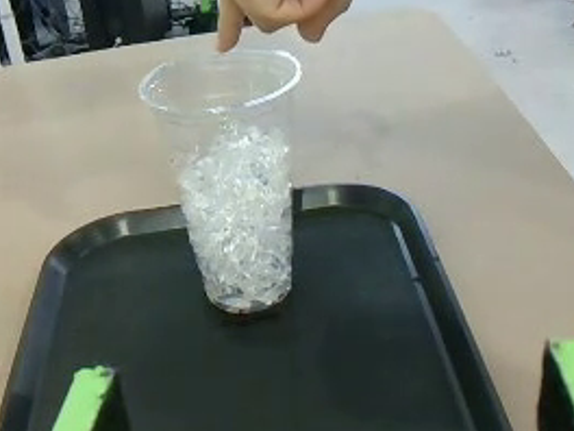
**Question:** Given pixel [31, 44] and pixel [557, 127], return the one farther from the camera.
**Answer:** pixel [31, 44]

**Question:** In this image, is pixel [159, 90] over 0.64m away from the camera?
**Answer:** No

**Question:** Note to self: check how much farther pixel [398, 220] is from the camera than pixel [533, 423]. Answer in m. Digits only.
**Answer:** 0.161

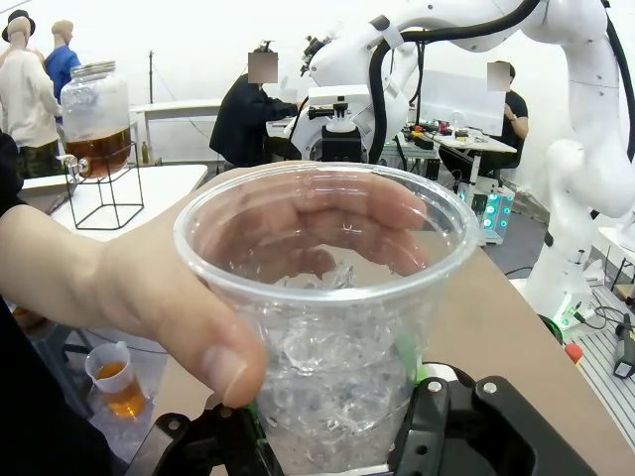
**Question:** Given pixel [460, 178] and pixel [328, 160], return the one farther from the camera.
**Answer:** pixel [460, 178]

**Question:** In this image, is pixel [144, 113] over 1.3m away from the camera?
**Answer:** Yes

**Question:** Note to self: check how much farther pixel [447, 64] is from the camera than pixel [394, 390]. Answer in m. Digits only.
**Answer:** 3.455

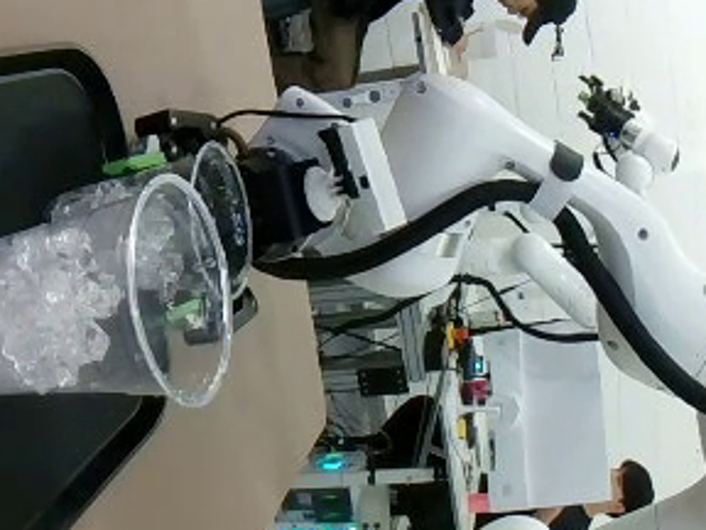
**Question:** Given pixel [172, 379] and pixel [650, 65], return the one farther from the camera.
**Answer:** pixel [650, 65]

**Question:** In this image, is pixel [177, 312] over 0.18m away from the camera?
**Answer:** Yes

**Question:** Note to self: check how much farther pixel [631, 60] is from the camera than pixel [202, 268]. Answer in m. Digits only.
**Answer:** 3.667

